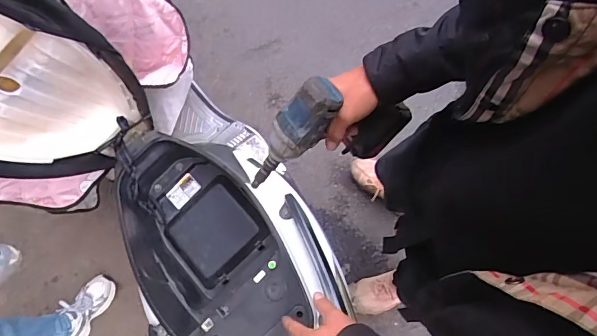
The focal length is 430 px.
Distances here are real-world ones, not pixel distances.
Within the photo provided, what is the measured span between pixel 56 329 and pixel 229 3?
1.397m

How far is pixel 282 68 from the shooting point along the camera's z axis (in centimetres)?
176.0

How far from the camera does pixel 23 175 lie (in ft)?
2.902

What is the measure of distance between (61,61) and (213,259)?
545mm

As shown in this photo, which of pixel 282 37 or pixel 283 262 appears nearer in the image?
pixel 283 262

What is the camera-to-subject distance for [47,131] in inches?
36.49

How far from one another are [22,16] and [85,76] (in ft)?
0.663

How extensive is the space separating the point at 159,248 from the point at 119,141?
0.283 m

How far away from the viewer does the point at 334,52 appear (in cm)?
175.0

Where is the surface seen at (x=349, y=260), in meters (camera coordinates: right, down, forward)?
(0.175, 0.318, 1.479)

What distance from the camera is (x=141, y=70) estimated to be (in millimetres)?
1097

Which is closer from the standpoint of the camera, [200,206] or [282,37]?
[200,206]

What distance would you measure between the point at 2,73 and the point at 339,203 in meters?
1.088

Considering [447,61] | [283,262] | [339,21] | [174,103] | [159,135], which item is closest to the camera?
[447,61]

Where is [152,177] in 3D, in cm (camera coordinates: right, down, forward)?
(-37.6, 2.4, 110.4)

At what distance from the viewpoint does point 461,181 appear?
0.572 meters

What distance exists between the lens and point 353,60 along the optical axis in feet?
5.864

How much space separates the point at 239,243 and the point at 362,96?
0.615 metres

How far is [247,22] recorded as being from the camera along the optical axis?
1816mm

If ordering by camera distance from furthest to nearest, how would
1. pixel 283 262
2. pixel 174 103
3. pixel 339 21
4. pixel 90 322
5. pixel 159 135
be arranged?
pixel 339 21, pixel 90 322, pixel 174 103, pixel 159 135, pixel 283 262

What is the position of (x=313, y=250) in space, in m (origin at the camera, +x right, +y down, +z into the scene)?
(0.030, 0.163, 0.843)

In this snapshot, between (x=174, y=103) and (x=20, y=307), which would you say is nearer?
(x=174, y=103)

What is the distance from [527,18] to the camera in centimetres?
31.9
